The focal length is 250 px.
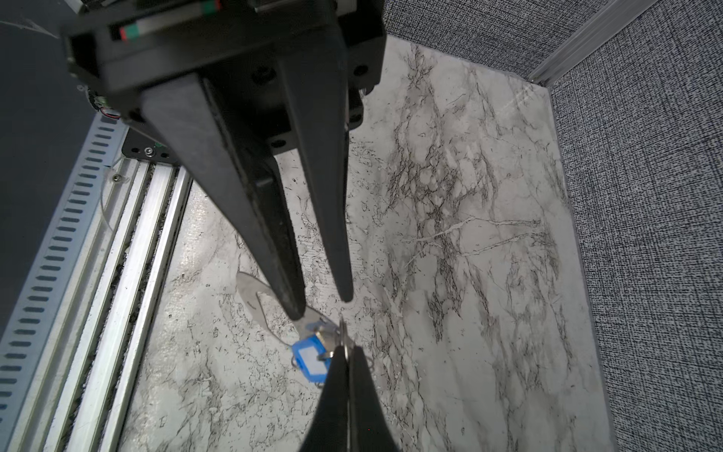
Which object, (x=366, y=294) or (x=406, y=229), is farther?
(x=406, y=229)

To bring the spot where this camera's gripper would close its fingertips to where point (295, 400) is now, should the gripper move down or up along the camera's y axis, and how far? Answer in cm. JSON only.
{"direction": "down", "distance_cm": 16.7}

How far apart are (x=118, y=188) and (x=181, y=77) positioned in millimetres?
365

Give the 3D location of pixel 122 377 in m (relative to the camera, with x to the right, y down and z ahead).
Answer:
(-0.256, 0.170, 0.284)

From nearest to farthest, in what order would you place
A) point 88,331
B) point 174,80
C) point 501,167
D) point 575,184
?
point 174,80 < point 88,331 < point 501,167 < point 575,184

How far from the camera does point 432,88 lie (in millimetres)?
522

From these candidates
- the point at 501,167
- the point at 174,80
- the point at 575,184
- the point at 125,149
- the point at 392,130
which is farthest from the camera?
the point at 575,184

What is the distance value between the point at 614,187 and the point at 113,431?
847 millimetres

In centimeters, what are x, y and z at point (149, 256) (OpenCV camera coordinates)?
(-25.8, 4.8, 32.5)

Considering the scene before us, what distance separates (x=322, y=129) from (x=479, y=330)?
1.444 feet

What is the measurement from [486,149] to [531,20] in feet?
0.983

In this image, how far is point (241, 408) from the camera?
11.93 inches

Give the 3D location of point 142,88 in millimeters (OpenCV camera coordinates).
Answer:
(-60, -35, 73)

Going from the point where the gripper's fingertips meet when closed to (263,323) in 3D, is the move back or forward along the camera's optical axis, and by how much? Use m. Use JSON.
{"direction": "forward", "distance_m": 0.238}

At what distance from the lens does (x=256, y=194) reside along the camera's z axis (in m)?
0.080

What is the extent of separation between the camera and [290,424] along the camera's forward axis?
1.021 ft

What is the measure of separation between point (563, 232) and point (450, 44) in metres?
0.473

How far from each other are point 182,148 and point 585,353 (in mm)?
641

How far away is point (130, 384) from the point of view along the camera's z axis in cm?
28.6

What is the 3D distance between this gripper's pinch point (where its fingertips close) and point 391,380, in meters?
0.312

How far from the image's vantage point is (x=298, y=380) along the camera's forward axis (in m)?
0.325

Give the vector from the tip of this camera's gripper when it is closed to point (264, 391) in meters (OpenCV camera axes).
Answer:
(-0.105, 0.152, 0.219)

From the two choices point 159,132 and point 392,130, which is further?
point 392,130

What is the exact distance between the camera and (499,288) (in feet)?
1.428

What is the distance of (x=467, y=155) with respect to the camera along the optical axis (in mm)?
497

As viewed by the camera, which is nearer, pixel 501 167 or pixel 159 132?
pixel 159 132

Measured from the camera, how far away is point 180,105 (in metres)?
0.072
